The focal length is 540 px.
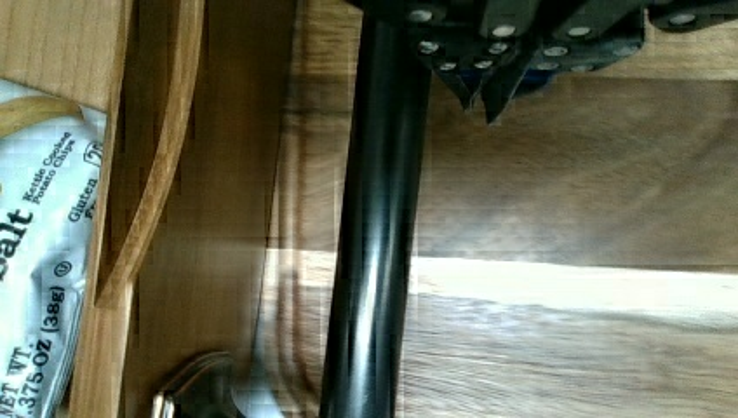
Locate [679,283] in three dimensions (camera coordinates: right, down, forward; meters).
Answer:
(0.114, 0.030, 0.203)

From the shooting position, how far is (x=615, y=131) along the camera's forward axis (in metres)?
0.210

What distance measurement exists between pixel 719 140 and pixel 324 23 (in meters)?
0.162

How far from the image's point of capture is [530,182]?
0.694 ft

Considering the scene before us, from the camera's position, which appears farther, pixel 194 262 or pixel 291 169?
pixel 291 169

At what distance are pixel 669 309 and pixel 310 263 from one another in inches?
5.46

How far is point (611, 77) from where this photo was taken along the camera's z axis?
211 mm

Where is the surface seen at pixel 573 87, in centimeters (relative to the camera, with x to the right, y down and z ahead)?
(7.7, -4.5, 21.2)

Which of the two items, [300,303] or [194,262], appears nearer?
[194,262]

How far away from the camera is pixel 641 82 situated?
0.689 feet

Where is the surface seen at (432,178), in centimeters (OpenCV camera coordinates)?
(2.2, -1.0, 21.5)

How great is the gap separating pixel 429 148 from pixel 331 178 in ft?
0.136

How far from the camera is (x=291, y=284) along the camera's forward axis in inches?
8.59

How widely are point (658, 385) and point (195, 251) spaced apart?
17.3 centimetres

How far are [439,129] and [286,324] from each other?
10.0 cm

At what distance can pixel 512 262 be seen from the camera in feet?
0.690

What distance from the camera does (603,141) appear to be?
210 millimetres

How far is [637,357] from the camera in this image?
8.00 inches

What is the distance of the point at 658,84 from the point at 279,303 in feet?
0.567

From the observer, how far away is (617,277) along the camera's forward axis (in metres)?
0.206

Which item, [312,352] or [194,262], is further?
[312,352]
